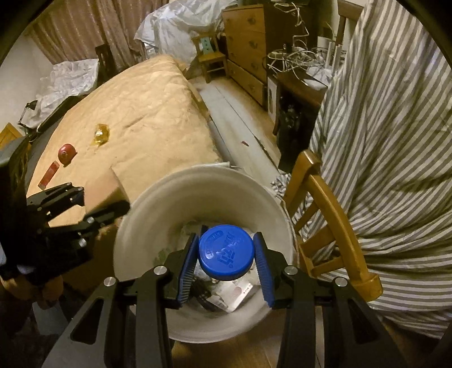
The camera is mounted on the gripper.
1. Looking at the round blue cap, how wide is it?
About 1.4 inches.
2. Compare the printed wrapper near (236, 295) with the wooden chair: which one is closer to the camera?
The wooden chair.
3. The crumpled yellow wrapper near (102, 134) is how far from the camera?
About 16.9 inches.
